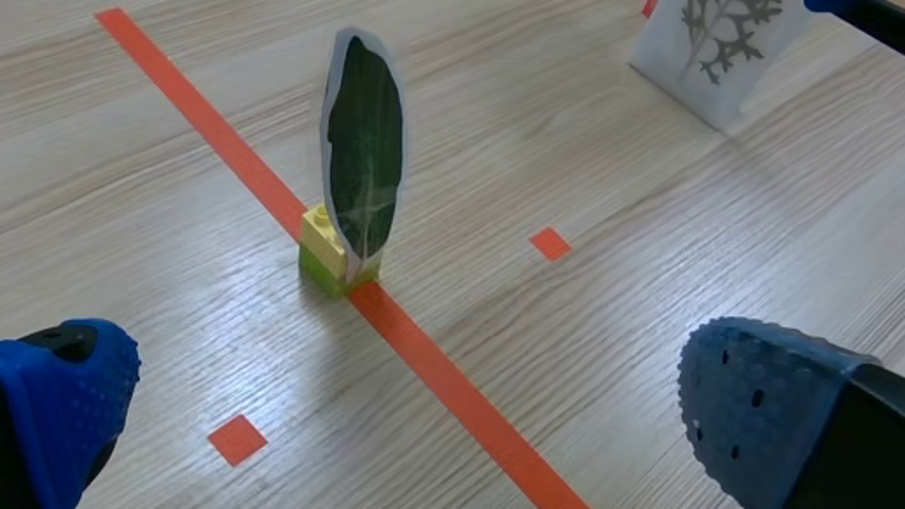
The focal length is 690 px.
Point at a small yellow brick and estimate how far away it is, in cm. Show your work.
Pixel: (320, 237)
Opposite edges: (307, 212), (339, 280)
Size in the image = √((339 − 307)² + (280 − 212)²) = 75 px
Actual size ≈ 3.8 cm
Distance = focal length × actual size / size in the image = 690 × 3.8 / 75 = 35.0 cm
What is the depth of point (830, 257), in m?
0.428
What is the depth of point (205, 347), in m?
0.342
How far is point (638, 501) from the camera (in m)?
0.321
